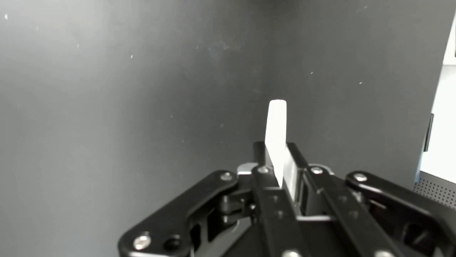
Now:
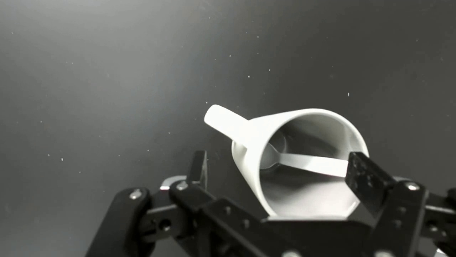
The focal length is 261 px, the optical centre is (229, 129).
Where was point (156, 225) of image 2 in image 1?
on the gripper
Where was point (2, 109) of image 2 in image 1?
out of view
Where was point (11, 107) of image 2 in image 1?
out of view
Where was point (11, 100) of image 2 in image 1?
out of view
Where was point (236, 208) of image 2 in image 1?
on the gripper
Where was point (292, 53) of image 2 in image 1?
out of view
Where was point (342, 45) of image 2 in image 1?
out of view
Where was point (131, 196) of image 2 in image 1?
on the gripper
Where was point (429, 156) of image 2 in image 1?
out of view
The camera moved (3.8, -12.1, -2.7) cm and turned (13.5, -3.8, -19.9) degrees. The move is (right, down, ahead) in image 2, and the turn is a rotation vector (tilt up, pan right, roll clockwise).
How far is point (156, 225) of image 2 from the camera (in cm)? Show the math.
Same point in image 1: it moves with the camera, so can't triangulate
Depth by eye: about 11.2 cm
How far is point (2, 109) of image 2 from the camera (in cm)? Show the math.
Same point in image 1: out of view, so can't triangulate
Depth by eye: about 25.9 cm
